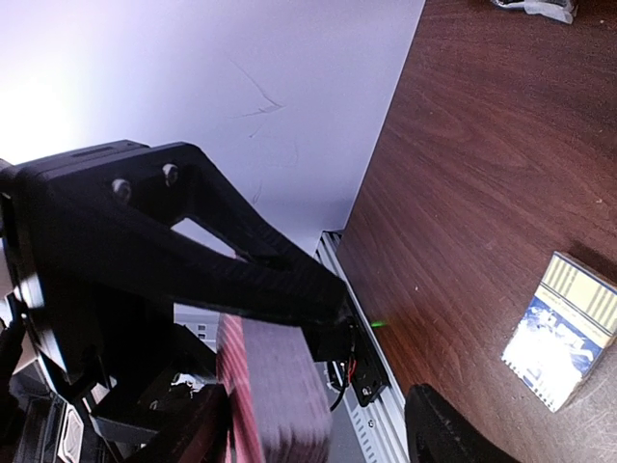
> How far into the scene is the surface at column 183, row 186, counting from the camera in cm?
The depth is 9.9 centimetres.
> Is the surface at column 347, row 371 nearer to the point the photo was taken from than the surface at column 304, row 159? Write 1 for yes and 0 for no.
1
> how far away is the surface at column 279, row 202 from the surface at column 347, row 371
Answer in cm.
Estimated: 29.8 centimetres.
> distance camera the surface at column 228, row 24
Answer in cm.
The surface at column 228, row 24 sits about 38.1 centimetres away.
